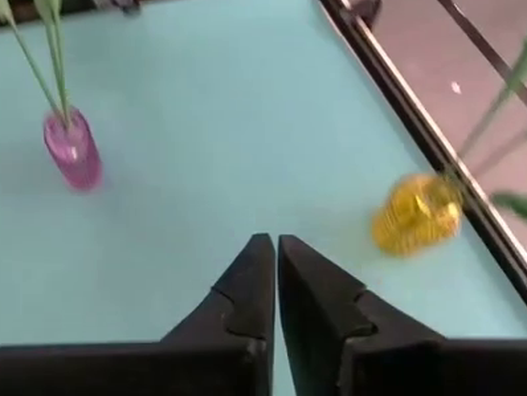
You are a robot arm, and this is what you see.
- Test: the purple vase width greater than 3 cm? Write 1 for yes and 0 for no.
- 1
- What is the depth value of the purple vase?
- The purple vase sits about 42.2 cm away.
